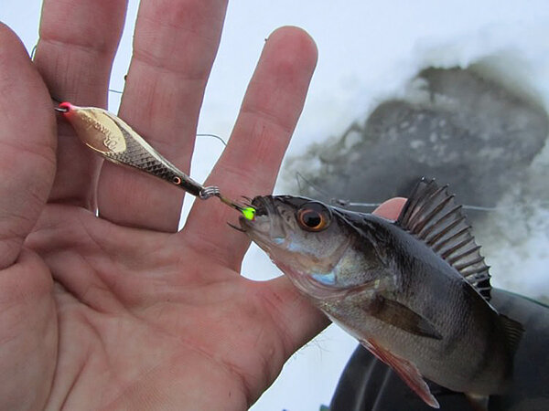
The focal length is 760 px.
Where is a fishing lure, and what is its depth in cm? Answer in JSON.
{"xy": [135, 152], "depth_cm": 20.7}
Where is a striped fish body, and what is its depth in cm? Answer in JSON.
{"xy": [397, 284], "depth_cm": 20.1}
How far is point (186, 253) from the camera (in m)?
0.22
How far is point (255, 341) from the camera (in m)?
0.21
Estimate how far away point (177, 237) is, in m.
0.22
